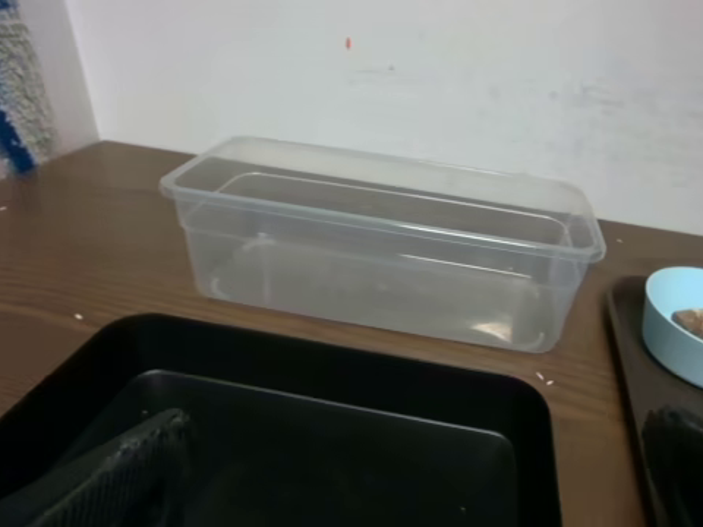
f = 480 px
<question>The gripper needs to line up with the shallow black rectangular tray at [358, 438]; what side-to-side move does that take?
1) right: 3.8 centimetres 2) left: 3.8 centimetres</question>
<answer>2)</answer>
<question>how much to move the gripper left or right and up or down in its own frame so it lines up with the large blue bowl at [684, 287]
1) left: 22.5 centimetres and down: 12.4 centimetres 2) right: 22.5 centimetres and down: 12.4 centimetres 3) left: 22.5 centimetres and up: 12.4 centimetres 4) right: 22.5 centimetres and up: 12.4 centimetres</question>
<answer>2)</answer>
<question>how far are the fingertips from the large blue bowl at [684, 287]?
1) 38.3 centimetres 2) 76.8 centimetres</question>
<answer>1)</answer>
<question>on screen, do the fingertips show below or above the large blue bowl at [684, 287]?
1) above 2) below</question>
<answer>2)</answer>
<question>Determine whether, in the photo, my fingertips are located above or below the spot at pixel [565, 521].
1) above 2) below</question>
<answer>1)</answer>
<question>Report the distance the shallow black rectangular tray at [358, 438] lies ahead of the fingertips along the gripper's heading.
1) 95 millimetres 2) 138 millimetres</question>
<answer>2)</answer>
